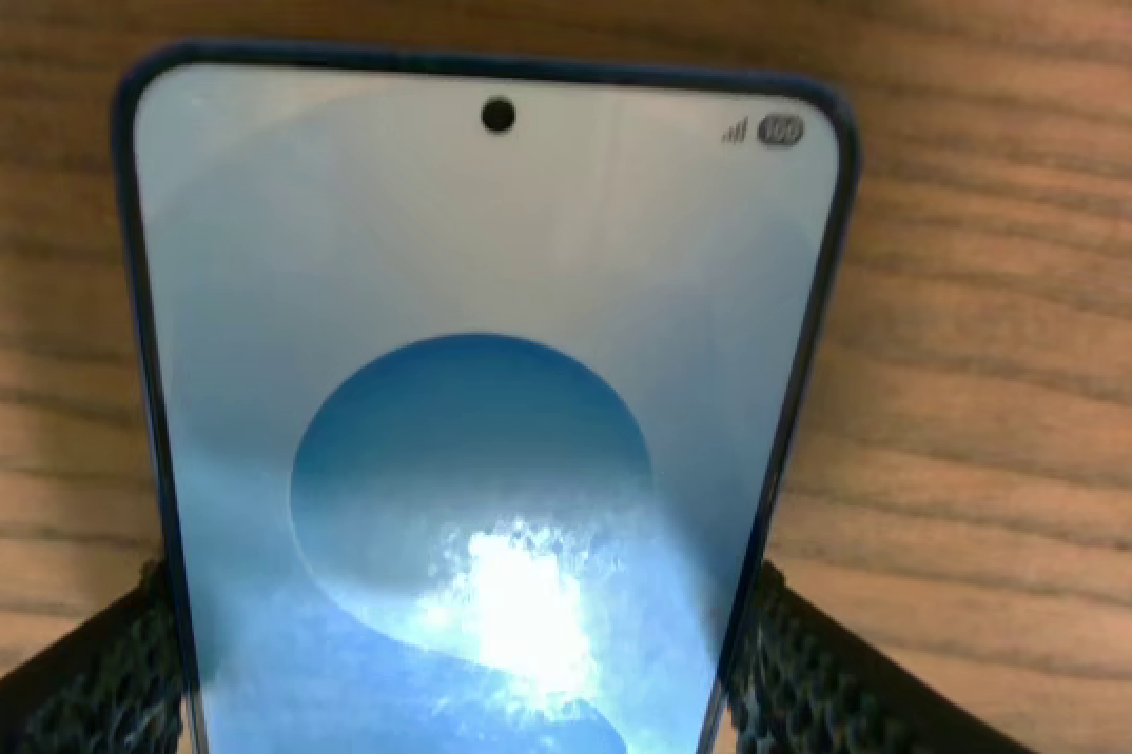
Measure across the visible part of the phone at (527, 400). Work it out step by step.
True span ≈ 7.1 cm
Endpoints: (146, 400), (797, 400)
Span in the image = 797 − 146 = 651 px
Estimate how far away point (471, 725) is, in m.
0.09
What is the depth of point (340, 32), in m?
0.07
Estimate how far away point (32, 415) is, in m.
0.08
